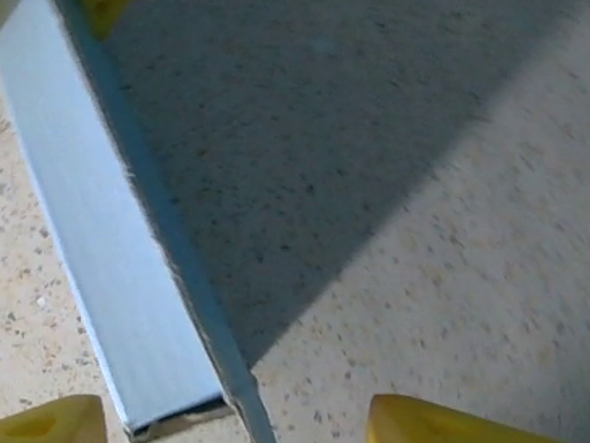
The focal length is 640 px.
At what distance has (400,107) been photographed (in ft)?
0.997

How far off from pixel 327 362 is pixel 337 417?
0.022 m

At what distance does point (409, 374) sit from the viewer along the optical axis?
27.7 centimetres

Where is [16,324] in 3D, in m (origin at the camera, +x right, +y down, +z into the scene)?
(-0.117, 0.044, 0.258)

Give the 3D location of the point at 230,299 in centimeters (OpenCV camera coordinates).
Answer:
(-2.8, 3.4, 27.3)

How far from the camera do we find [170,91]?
0.950 ft

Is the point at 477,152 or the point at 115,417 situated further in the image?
the point at 477,152

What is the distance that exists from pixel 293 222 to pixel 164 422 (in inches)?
6.26

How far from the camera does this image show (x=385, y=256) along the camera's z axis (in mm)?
287

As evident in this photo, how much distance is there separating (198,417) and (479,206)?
0.198 metres

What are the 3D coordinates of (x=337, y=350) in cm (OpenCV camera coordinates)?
(1.7, 5.4, 27.5)

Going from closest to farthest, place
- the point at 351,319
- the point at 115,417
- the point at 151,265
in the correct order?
the point at 151,265 < the point at 115,417 < the point at 351,319

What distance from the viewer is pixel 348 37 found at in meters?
0.308

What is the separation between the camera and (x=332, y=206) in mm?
288

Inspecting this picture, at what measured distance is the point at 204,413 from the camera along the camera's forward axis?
136 mm

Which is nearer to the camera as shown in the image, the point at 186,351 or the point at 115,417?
the point at 186,351

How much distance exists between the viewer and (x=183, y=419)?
0.445 feet

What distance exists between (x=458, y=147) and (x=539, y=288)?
2.84 inches

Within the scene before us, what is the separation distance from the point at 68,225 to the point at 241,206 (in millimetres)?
150

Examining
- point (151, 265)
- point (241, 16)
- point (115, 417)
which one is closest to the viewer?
point (151, 265)

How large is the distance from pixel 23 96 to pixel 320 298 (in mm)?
169

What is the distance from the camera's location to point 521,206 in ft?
0.988

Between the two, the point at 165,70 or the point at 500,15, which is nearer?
the point at 165,70
